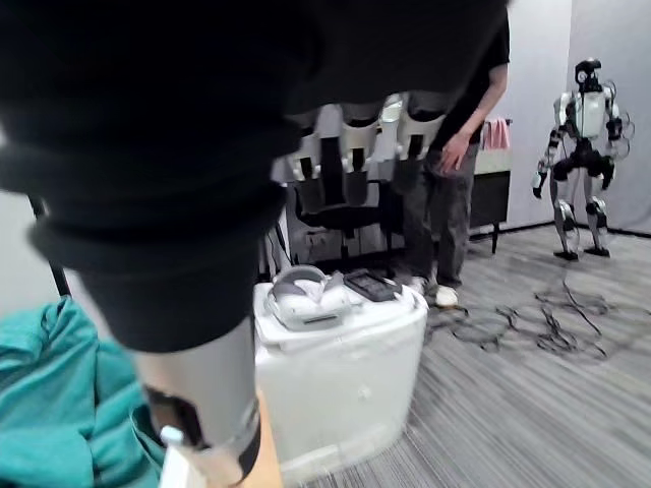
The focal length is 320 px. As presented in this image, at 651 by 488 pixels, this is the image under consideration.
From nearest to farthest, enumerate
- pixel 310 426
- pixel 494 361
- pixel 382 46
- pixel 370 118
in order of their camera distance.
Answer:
pixel 382 46
pixel 370 118
pixel 310 426
pixel 494 361

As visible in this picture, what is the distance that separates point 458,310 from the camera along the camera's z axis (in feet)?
5.13

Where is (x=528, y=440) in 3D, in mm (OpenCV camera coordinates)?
(570, 474, 839)

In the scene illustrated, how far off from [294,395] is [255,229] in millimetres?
706

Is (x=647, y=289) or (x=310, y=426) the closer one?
(x=310, y=426)

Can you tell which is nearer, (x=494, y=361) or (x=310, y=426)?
(x=310, y=426)

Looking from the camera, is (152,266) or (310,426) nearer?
(152,266)

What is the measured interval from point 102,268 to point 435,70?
8.9 centimetres

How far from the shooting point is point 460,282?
5.449 ft

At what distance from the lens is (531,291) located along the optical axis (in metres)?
1.69

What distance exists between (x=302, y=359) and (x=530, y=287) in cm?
159.3

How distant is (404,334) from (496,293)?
3.923 feet

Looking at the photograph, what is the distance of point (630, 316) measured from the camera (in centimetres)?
136.1

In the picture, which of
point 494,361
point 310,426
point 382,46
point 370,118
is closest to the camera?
point 382,46

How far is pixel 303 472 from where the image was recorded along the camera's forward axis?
2.547 feet

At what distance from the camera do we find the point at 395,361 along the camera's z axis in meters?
0.79

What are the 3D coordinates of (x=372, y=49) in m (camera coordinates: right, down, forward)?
(0.012, -0.042, 0.064)

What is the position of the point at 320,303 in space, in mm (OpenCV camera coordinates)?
(25, 101, 735)

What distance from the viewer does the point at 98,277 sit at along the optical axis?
66 millimetres

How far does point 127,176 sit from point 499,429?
1.11 m

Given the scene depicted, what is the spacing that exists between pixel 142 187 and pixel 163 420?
6.8 cm

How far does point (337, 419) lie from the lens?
772 mm

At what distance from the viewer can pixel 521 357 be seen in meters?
1.17
